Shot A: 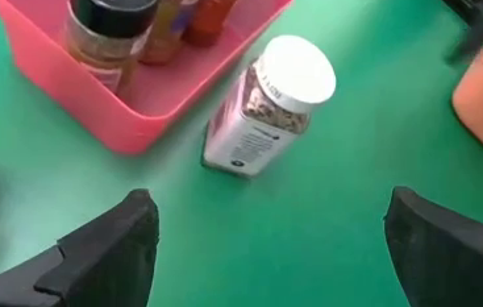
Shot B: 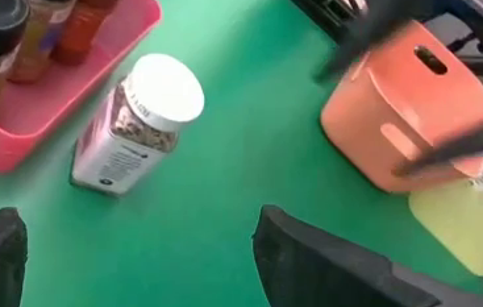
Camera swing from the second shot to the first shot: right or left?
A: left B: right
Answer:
A
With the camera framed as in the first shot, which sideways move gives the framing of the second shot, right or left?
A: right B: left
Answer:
A
